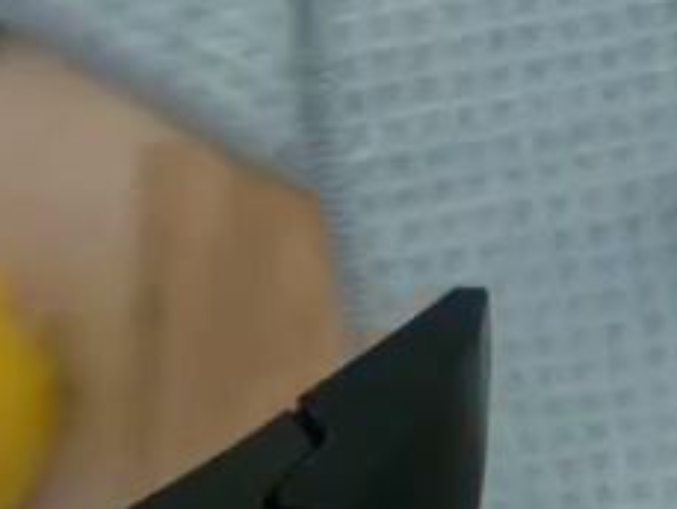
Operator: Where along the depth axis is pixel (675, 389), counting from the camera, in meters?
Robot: Approximately 0.186 meters.
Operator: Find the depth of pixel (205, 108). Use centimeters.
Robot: It's roughly 19.9 centimeters from the lens.
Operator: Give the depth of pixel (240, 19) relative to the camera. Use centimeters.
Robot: It's about 19.4 centimeters away.
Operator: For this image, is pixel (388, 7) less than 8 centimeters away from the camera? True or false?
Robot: false
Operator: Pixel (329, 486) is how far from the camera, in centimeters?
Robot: Estimated at 6.6 centimeters.
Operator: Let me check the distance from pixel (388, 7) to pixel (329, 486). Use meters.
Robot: Somewhere around 0.137 meters.
